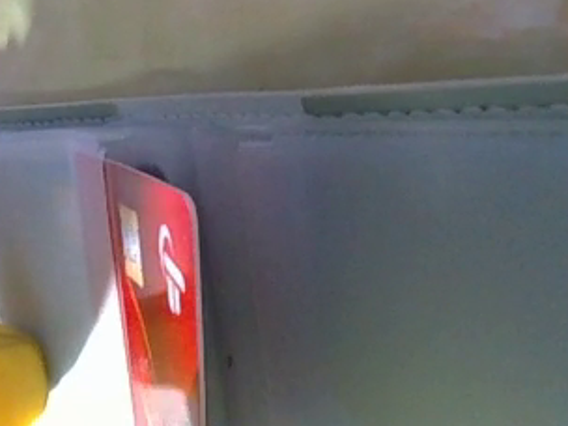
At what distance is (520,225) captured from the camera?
0.086 meters

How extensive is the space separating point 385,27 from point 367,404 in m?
0.052

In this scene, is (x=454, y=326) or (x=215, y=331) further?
(x=215, y=331)

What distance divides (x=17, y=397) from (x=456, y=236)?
0.090m

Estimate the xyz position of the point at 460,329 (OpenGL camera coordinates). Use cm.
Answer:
(2.2, -1.4, -9.4)

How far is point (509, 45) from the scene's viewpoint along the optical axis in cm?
8.5

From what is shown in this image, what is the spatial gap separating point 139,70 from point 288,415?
0.062 metres

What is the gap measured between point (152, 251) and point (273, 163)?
0.85 inches

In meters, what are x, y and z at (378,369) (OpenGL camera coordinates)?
(0.013, -0.021, -0.103)

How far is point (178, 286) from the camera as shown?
0.097m

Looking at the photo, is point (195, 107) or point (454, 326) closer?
point (454, 326)

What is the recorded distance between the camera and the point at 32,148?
14.2 centimetres

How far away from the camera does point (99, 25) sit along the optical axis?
125mm

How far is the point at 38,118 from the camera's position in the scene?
5.58 inches

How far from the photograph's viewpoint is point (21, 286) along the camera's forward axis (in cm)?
15.7

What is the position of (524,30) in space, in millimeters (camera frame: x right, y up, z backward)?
(26, 20, -83)

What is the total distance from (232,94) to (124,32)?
0.085 feet

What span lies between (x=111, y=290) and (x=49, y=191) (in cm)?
2.7

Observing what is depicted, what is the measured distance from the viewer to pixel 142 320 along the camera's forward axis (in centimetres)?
11.1

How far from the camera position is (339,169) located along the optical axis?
0.099 meters

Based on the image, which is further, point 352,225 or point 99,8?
point 99,8
